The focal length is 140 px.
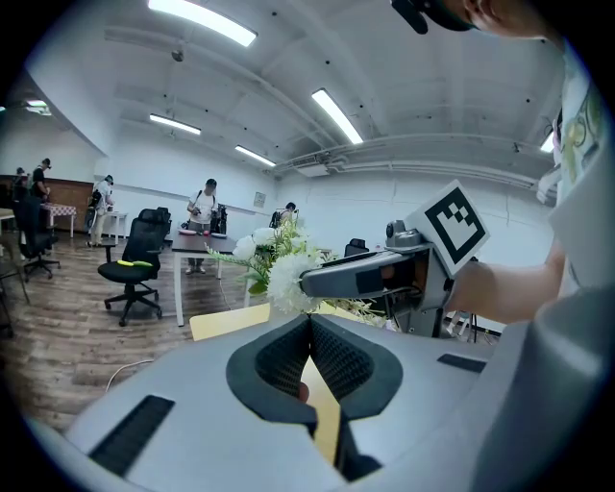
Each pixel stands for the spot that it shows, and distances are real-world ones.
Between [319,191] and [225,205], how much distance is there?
11.431 feet

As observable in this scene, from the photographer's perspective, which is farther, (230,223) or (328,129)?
(230,223)

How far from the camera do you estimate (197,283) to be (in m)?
2.04

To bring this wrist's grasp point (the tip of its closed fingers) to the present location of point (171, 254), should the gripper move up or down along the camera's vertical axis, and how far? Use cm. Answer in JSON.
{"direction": "down", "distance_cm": 18.6}

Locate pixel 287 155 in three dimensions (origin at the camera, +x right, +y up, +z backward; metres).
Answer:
(-0.684, 3.177, -4.701)

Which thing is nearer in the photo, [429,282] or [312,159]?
[429,282]

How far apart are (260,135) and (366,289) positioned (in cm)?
500.4

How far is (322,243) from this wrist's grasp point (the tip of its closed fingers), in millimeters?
4440

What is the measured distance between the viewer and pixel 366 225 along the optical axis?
3.68 metres

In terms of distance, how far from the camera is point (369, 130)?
111.10 inches

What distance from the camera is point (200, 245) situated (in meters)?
1.28

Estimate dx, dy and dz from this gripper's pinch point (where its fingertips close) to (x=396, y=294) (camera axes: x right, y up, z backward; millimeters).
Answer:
(84, 1, -23)

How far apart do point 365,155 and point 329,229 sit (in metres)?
2.37

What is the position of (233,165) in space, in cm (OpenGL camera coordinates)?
(-273.8, 291.3, -468.7)

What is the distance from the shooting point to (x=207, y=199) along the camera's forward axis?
2183 mm

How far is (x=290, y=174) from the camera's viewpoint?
5.93 m

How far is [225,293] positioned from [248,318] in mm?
1896

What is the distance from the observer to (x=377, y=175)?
3610mm

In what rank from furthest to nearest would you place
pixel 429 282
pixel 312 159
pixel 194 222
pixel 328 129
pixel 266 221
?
1. pixel 266 221
2. pixel 312 159
3. pixel 328 129
4. pixel 194 222
5. pixel 429 282

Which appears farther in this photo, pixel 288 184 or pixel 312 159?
pixel 288 184

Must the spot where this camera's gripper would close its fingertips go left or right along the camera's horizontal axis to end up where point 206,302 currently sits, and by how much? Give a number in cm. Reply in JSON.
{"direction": "left", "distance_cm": 136.3}

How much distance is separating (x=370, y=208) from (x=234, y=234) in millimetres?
4976

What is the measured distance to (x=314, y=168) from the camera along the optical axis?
13.867 feet

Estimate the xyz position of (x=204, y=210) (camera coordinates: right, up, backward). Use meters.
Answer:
(-1.775, 0.577, -2.186)

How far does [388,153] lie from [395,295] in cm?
425.1

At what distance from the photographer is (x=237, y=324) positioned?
464mm

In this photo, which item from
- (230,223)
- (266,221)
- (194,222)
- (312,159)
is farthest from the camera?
(266,221)
